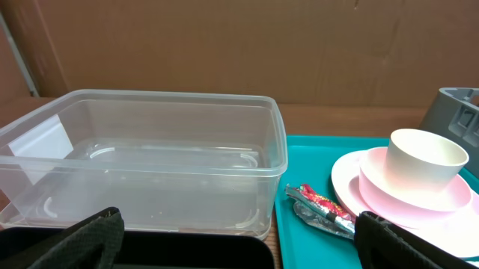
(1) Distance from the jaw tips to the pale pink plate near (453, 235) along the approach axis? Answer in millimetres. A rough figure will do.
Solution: 121
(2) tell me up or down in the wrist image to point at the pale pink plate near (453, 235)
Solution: down
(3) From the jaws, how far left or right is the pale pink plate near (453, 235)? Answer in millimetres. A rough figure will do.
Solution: 238 right
